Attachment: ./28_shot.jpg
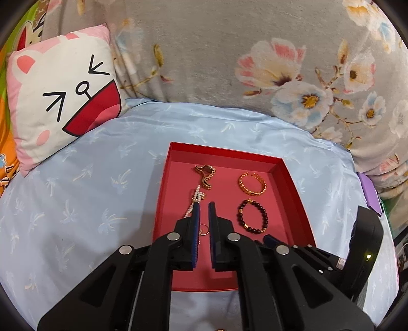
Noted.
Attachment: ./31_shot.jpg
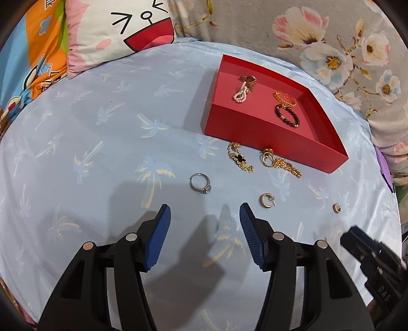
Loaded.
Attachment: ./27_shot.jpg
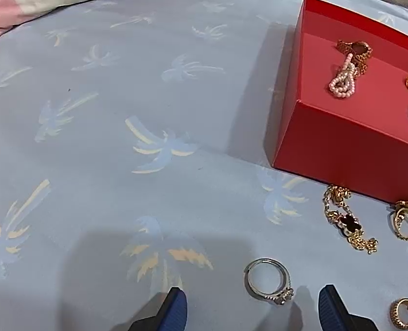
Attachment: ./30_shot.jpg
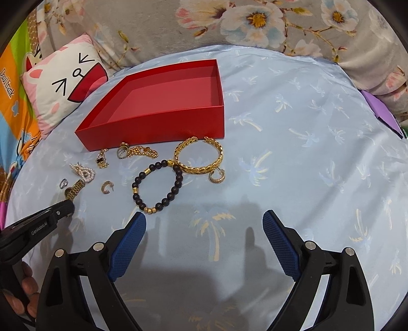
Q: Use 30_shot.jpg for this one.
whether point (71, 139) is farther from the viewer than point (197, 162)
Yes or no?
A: yes
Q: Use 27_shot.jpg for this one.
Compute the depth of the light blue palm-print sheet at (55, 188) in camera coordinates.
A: That's 155 mm.
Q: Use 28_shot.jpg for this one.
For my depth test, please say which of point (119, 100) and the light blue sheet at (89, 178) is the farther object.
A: point (119, 100)
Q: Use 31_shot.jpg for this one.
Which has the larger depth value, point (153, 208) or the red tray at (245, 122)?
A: The red tray at (245, 122) is the more distant one.
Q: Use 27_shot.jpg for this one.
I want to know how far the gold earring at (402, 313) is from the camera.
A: 119 mm, roughly.
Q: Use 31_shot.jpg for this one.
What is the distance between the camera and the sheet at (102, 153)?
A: Roughly 158 mm.
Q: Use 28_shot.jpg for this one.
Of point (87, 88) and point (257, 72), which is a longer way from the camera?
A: Point (257, 72) is further away.
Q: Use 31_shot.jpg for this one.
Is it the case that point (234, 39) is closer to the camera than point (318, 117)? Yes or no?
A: no
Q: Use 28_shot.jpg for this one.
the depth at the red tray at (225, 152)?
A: I'd say 306 mm.
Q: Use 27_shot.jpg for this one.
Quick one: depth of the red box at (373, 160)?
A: 147 mm.
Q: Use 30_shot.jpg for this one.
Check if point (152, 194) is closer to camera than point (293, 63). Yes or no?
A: yes
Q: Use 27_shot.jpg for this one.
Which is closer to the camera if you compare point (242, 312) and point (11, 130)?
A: It looks like point (242, 312) is nearer.
